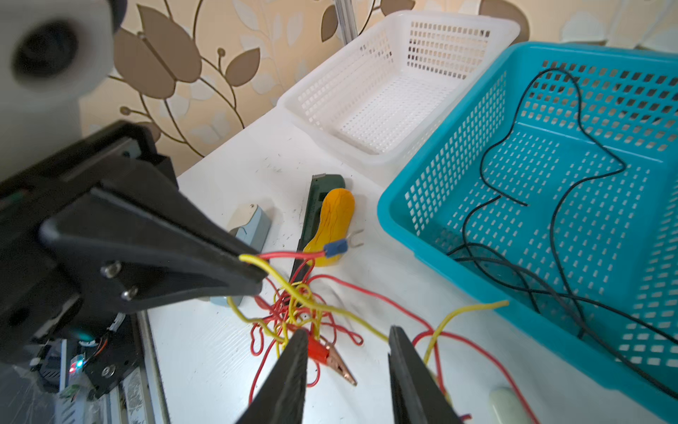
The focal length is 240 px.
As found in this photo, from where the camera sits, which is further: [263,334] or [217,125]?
[217,125]

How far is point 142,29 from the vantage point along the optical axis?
0.452 m

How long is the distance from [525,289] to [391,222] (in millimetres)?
169

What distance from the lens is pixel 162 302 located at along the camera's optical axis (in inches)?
4.88

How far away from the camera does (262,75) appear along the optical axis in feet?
2.074

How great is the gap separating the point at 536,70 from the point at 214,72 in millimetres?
637

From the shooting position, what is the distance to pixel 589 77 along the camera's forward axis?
0.310 metres

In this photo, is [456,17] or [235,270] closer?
[235,270]

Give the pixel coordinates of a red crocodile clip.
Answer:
(327, 352)

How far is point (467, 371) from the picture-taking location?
0.242 m

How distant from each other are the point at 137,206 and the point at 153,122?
22.69 inches

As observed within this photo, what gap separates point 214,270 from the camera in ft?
0.363

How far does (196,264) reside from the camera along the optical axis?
10.7 centimetres

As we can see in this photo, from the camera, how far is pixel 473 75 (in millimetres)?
330

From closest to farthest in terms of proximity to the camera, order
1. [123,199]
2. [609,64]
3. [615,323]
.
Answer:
[123,199] → [615,323] → [609,64]

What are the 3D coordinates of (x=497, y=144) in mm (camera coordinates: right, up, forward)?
(238, 90, 379)

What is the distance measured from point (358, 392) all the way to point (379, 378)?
234 millimetres

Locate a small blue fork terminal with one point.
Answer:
(335, 247)

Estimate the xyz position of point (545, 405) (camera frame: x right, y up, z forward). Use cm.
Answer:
(18.0, -17.1, 21.6)
